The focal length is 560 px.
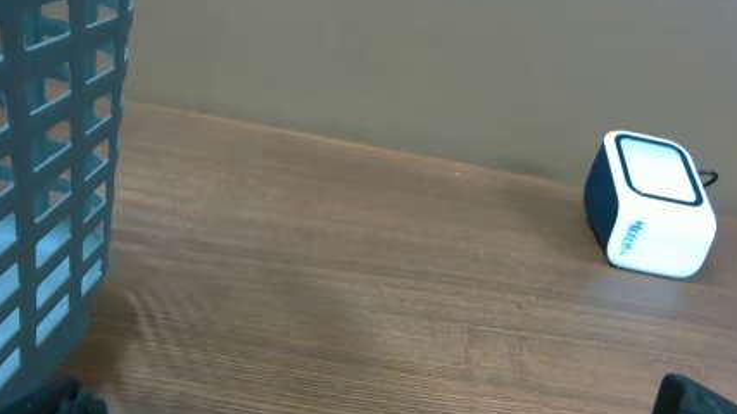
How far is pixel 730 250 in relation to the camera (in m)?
0.566

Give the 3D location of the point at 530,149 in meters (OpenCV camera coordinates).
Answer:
(0.186, -0.066, 0.641)

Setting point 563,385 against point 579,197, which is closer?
point 563,385

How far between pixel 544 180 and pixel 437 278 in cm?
26.5

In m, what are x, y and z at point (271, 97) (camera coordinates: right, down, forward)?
(-0.107, -0.122, 0.624)

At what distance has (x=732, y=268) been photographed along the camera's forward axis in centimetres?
53.7

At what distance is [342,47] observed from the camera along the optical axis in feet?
1.953

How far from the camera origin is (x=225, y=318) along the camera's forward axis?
35.1cm

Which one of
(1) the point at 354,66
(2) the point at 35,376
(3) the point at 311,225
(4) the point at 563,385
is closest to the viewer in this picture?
(2) the point at 35,376

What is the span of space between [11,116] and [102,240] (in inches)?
4.57

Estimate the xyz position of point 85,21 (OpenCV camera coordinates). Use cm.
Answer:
(-10.5, -6.9, 20.8)

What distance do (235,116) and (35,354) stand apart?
42.2 cm

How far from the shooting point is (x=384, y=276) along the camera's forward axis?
1.380 feet

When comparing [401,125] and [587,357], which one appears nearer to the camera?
[587,357]

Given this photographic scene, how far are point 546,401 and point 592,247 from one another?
0.719ft

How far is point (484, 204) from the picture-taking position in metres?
0.554

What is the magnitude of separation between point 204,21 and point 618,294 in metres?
0.480

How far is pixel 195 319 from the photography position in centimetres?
34.5

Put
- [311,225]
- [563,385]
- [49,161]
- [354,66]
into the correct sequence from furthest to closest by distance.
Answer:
[354,66]
[311,225]
[563,385]
[49,161]

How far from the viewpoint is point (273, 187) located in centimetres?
50.5

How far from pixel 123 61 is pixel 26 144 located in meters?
0.075

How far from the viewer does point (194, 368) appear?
0.312 metres

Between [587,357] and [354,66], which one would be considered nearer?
[587,357]
